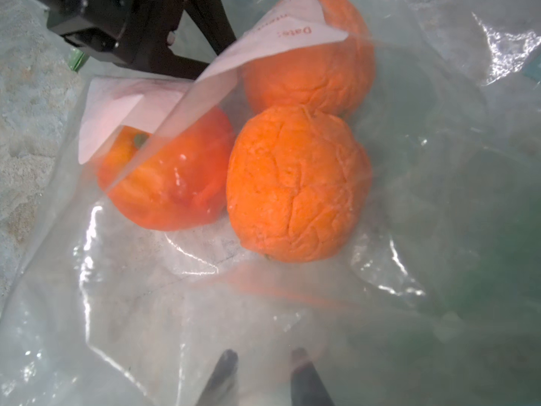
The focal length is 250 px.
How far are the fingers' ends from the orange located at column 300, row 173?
roughly 7 centimetres

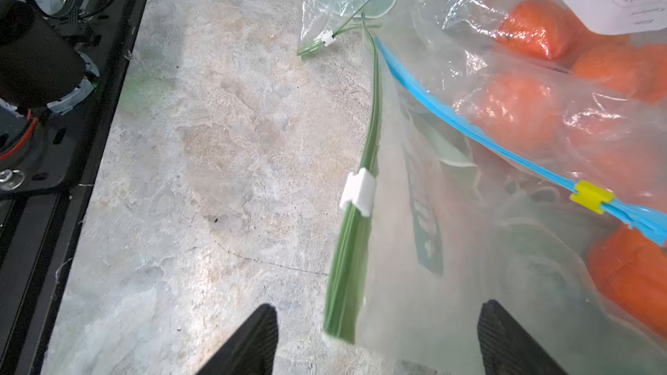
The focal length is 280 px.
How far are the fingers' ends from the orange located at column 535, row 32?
roughly 22 centimetres

